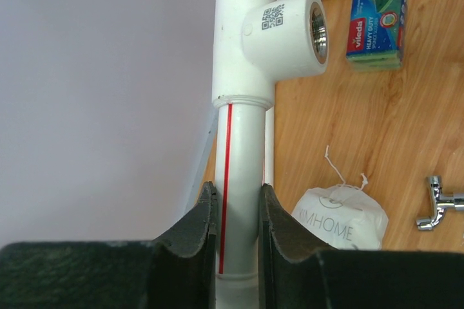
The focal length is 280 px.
Approach-axis distance from fingertips to the pipe near 270,49, please. I need it in mm. 38 millimetres
How far to the left or right of where the gripper is pointing is the pipe near 270,49 in mm? right by 13 millimetres
